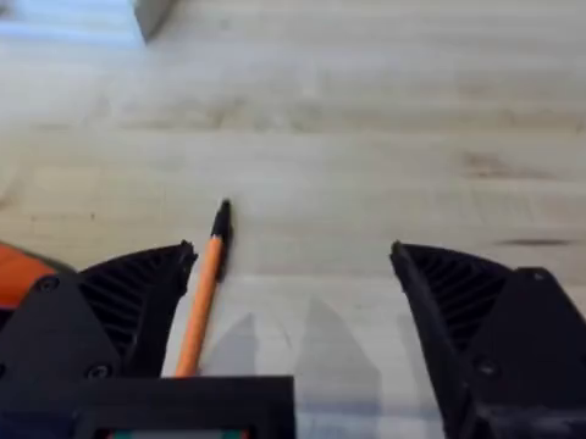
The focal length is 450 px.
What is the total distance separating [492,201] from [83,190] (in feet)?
1.048

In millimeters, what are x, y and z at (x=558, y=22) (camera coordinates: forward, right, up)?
(467, 278, 207)

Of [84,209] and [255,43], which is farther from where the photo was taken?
[255,43]

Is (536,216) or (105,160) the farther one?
(105,160)

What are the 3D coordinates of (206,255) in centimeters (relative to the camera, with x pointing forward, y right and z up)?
(31.1, -6.0, -2.5)

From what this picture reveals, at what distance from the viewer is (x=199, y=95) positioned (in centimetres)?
41.4

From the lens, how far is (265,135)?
0.384m

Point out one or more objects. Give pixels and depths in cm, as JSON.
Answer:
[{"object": "orange pen", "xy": [200, 296], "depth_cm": 29.5}]

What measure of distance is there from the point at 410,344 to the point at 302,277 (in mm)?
83

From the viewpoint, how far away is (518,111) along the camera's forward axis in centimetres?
39.5

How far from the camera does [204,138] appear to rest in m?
0.384

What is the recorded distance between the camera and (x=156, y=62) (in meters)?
0.441

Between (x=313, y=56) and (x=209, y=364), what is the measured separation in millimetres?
310

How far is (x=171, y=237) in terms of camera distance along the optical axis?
33.0 cm

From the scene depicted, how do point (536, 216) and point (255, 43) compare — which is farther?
point (255, 43)

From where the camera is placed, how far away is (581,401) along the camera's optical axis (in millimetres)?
99

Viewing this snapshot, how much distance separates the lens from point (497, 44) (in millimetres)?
448

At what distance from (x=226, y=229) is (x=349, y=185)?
4.05 inches
